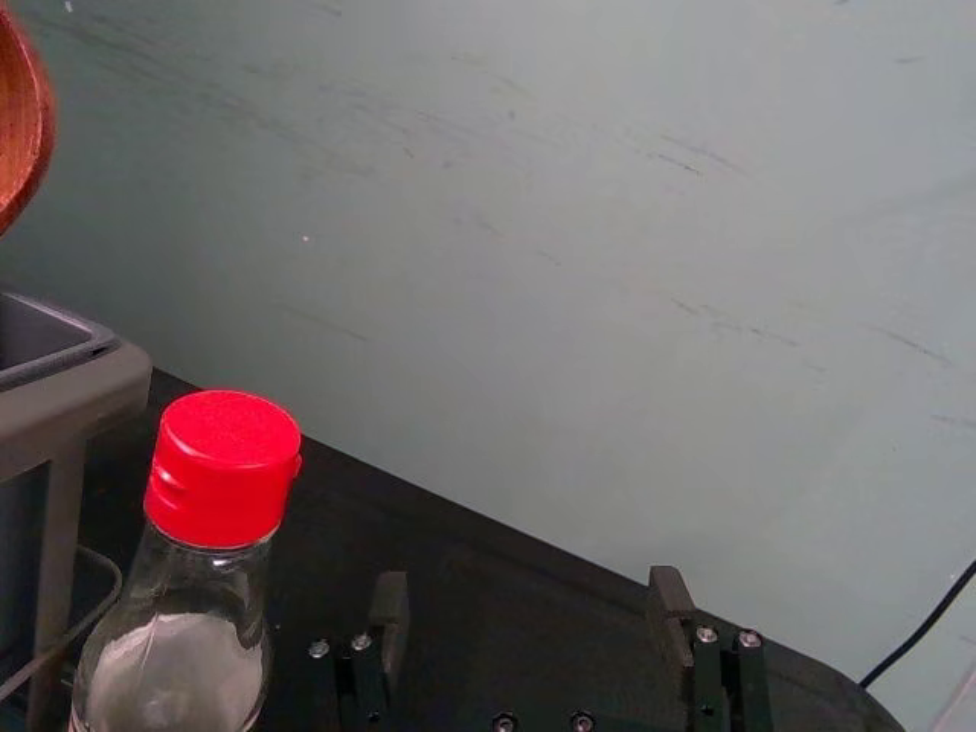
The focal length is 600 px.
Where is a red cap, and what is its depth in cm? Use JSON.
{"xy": [224, 461], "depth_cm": 11.9}
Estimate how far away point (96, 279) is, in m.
0.762
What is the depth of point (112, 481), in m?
0.342
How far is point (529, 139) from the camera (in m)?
0.610
